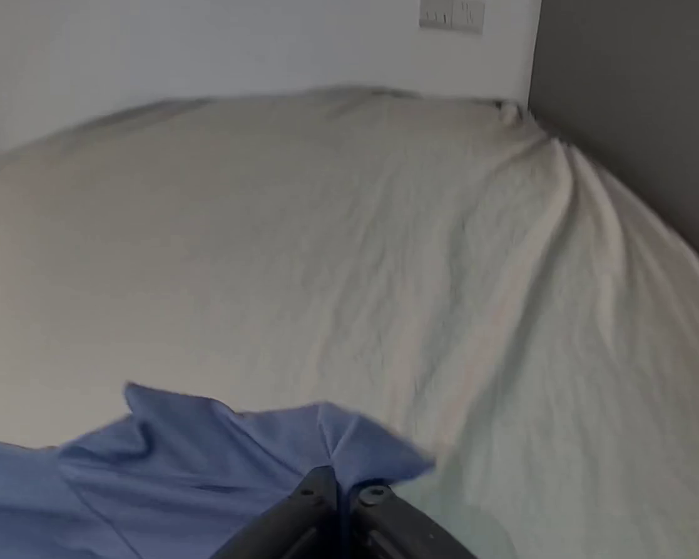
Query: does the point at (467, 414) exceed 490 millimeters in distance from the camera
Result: no
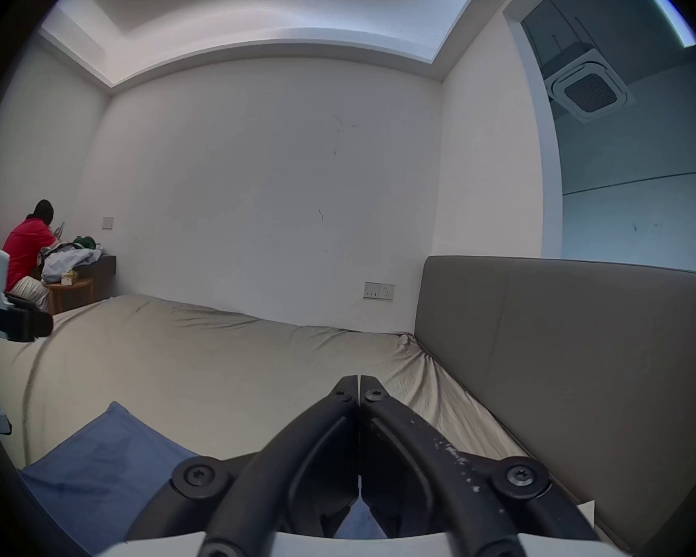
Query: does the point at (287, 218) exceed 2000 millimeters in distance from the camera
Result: no
